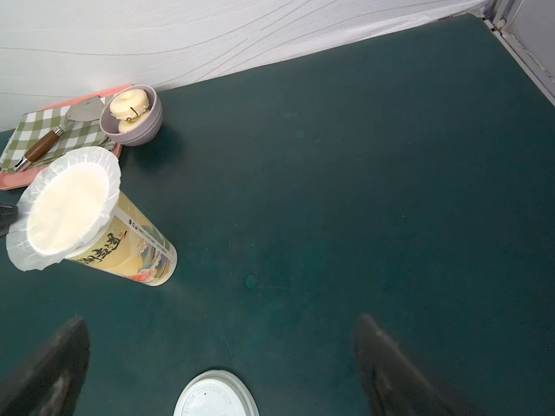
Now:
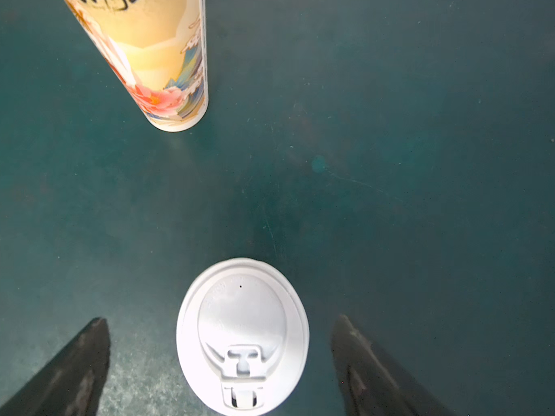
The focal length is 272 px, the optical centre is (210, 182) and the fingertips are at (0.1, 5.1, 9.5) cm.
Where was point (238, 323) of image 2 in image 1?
out of view
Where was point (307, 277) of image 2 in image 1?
[254, 369]
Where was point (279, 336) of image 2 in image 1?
out of view
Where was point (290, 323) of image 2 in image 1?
[238, 414]
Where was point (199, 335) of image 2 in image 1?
out of view
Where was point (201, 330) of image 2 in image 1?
out of view
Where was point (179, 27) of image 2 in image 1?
[131, 250]
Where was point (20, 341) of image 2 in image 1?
out of view
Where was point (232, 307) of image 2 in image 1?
[201, 410]
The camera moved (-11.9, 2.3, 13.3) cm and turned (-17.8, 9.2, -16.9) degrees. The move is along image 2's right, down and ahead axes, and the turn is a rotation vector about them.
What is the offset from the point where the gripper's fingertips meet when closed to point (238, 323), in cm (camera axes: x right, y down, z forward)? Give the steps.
In image 1: out of view, so can't triangulate
Depth by eye: about 18.9 cm
Right of the camera: about 1.9 cm
Down from the camera: about 9.2 cm
From the fingertips = (right, down, depth) - fingertips = (1.9, 9.2, 18.9) - (0.1, 5.1, 9.5) = (1.8, 4.1, 9.4) cm
Between the fingers? no
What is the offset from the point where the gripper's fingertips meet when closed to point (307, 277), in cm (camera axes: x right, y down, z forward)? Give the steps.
In image 1: (254, 369)
Lens distortion: small
With the camera's turn undone = (254, 369) rotated by (17.8, -9.2, 16.9) degrees = (170, 263)
Parallax in x = 170 - 307 = -137 px
Pixels from centre = 170 - 210 = -40 px
Depth = (focal length * move right - pixels from centre * move ahead) / parallax = (272 * (-11.9) - (-40) * 13.3) / (-137) = (-3236.8 - (-532)) / (-137) = -2704.8 / (-137) = 19.7 cm
Right of the camera: about 7.0 cm
Down from the camera: about 6.5 cm
From the fingertips = (right, down, depth) - fingertips = (7.0, 6.5, 19.7) - (0.1, 5.1, 9.5) = (6.9, 1.4, 10.2) cm
Between the fingers? no
